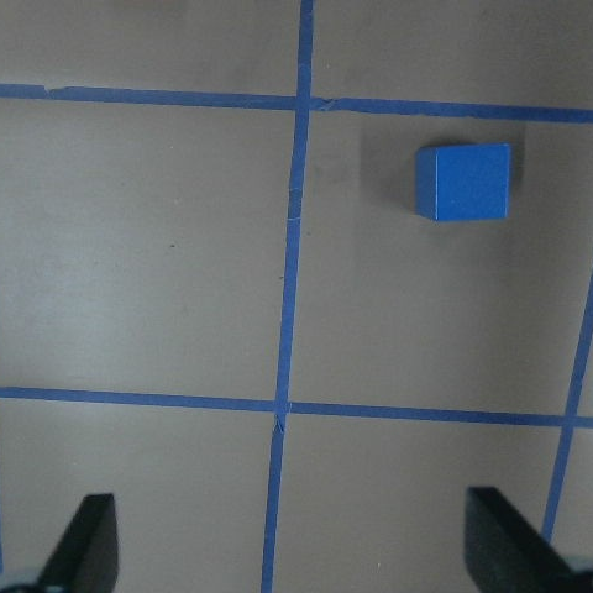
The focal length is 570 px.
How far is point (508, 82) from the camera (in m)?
0.410
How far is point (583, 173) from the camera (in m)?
0.423
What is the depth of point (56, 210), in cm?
44.0
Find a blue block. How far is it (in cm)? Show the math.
Location: (460, 179)
Opposite edges: (416, 182), (508, 182)
Size in pixels = 508 − 416 = 92 px
Real size ≈ 6.0 cm
Depth = focal length × real size / size in pixels = 570 × 6.0 / 92 = 37.2 cm
